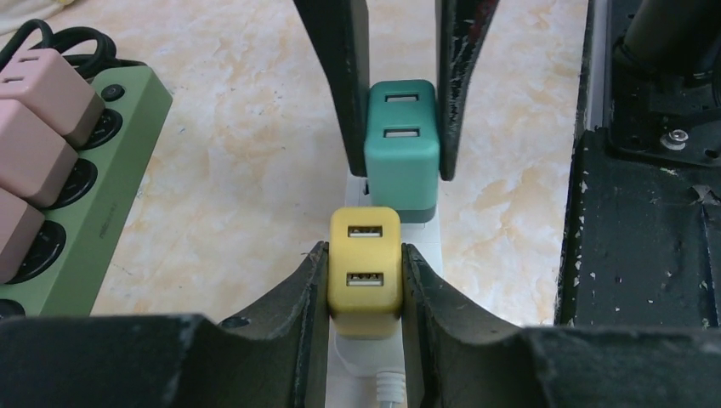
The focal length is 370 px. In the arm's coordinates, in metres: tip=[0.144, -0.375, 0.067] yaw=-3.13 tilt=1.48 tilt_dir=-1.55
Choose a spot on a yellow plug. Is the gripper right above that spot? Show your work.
Yellow plug: pixel (365, 289)
Where the gripper would land: (366, 251)
Gap right in the picture ≈ 0.002 m
Gap up in the picture ≈ -0.024 m
Picture right, in the arm's axes = (cos(yaw), sin(yaw)) = (cos(-3.13), sin(-3.13)) = (-1.000, -0.012)
Picture up, in the arm's axes = (-sin(yaw), cos(yaw)) = (0.012, -1.000)
Move = gap right × picture right + gap up × picture up = 0.002 × (-1.000, -0.012) + (-0.024) × (0.012, -1.000) = (-0.002, 0.024) m
Target = tip + move = (0.144, -0.375) + (-0.002, 0.024) = (0.142, -0.351) m
Length of the move = √((-0.002)² + 0.024²) = 0.024 m
Lined up (within 0.02 m)? 0.024 ≥ 0.02, so no
